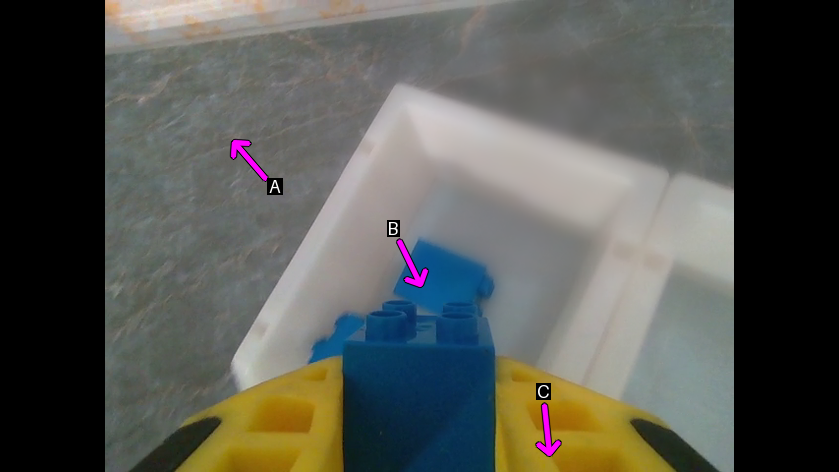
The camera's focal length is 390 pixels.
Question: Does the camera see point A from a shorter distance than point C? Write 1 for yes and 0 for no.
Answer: 0

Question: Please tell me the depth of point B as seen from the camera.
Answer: 19.2 centimetres

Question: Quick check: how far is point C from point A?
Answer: 30.4 centimetres

